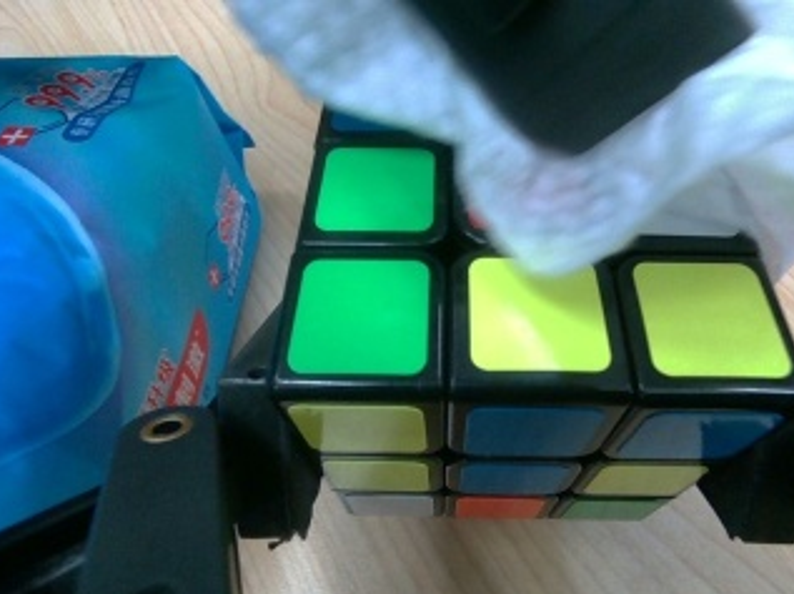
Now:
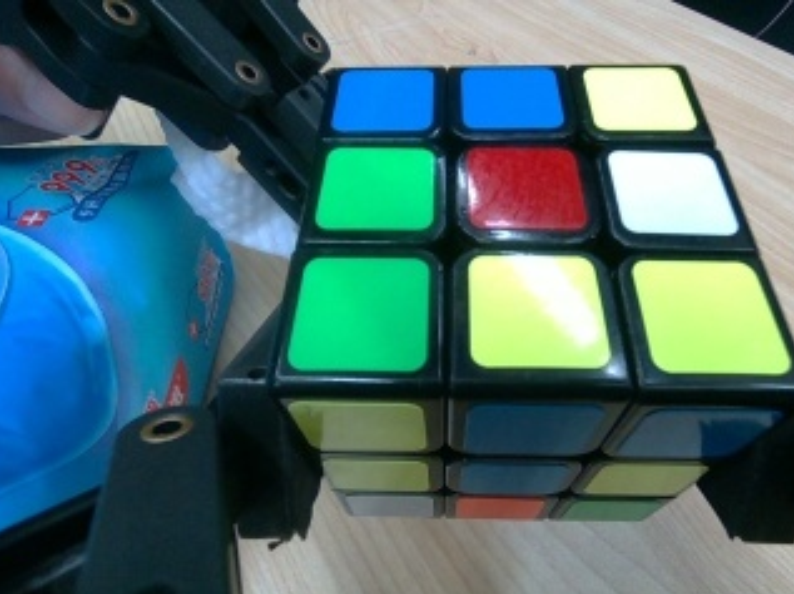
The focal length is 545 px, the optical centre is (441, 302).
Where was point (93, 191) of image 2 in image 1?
[90, 108]
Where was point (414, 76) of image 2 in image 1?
out of view
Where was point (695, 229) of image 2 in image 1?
moved
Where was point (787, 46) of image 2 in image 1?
out of view
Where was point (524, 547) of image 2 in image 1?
[603, 537]
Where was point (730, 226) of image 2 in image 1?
moved
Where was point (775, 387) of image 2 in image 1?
on the gripper
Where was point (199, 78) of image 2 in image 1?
moved
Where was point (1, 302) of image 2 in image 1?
out of view
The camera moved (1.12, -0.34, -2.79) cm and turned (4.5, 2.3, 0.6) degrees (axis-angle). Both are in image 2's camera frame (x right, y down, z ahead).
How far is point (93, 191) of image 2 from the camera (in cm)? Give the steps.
Match in image 1: (90, 108)
Lens distortion: small
Corrected for the turn = (90, 108) rotated by (-4.5, -2.3, -0.6) degrees = (66, 154)
Disparity in y = 154 − 191 = -37 px
Pixels from centre = 154 − 302 = -148 px
Depth = (focal length × move down − pixels from centre × move ahead) / disparity = (545 × (-0.34) − (-148) × (-2.79)) / (-37) = (-185.3 − 412.92) / (-37) = -598.22 / (-37) = 16.2 cm
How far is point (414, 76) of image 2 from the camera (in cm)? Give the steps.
Match in image 1: out of view, so can't triangulate
Estimated depth ≈ 8.2 cm
